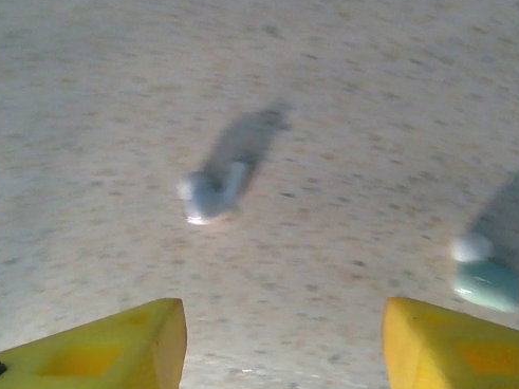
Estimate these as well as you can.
Question: Are both of these false from the camera's view: 'the mint-tinted blob at column 487, row 281 is right of the gripper' and 'the gripper is left of the mint-tinted blob at column 487, row 281'?
A) no
B) yes
Answer: A

Question: In this photo, which edge of the mint-tinted blob at column 487, row 281 faces toward the loose earbud at column 210, row 192: right or left?
A) left
B) right
Answer: A

